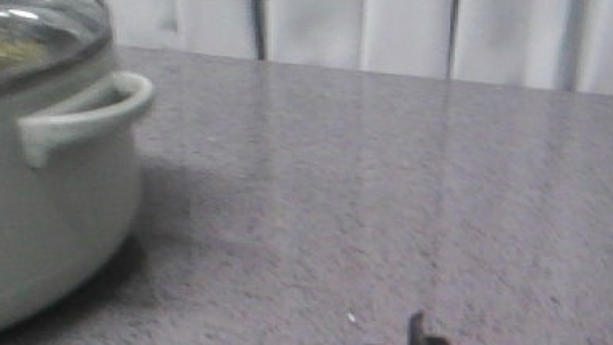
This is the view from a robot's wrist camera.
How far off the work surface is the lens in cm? About 26.3 centimetres.
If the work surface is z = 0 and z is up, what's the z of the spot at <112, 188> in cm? About 6.5 centimetres.
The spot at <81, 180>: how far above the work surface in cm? About 8.1 centimetres.
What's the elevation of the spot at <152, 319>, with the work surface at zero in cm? About 0.0 centimetres.
